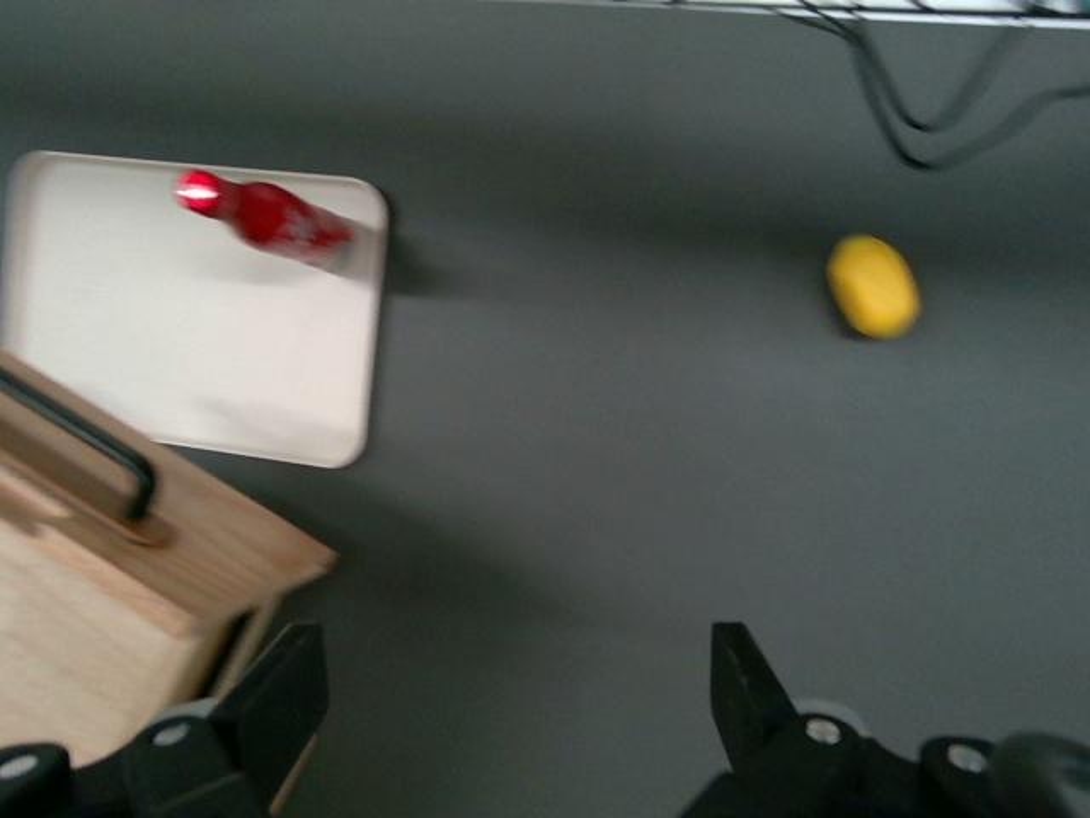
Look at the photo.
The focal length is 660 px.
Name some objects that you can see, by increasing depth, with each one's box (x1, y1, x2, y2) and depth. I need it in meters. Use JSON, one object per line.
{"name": "red bottle", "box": [175, 170, 353, 269], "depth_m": 0.486}
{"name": "yellow lemon", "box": [828, 235, 921, 339], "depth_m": 0.517}
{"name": "white tray", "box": [2, 152, 388, 467], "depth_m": 0.634}

